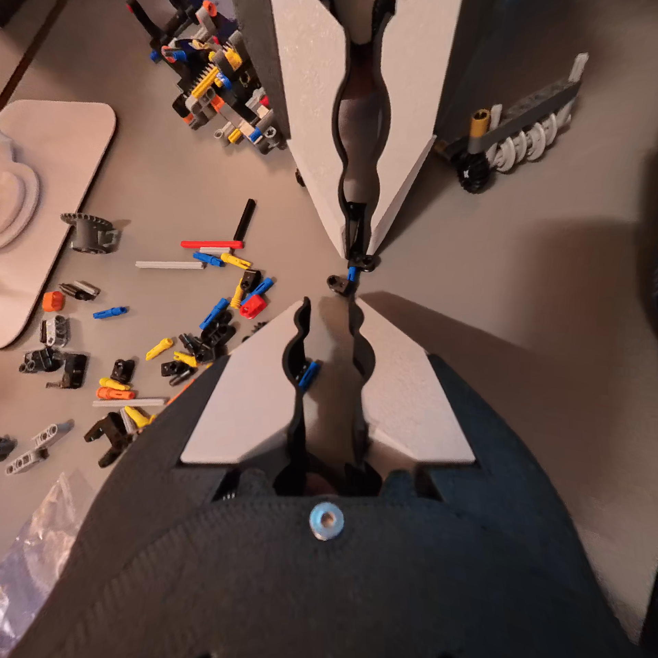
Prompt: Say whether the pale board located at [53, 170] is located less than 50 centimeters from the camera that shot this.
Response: Yes.

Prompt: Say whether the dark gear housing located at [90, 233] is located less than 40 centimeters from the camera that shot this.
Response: Yes.

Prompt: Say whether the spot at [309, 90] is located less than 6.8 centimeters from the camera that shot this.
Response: No.

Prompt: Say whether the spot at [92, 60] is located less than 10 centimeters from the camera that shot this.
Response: No.

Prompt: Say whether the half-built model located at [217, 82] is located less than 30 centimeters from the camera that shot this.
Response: Yes.

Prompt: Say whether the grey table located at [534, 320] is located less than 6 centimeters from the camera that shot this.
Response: No.

